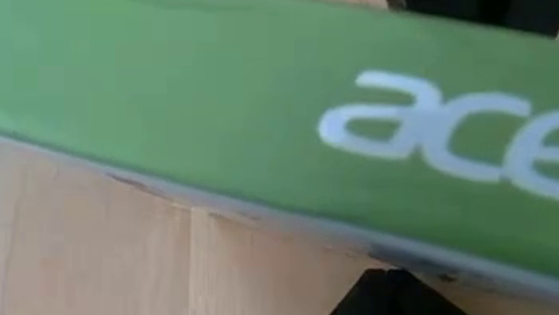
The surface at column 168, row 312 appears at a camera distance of 11.5cm.
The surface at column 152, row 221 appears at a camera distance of 12.7cm.
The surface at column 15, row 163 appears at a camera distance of 14.2cm.
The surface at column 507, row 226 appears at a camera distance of 4.4cm.
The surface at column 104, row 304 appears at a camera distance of 11.9cm.
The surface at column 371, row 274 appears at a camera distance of 9.9cm.
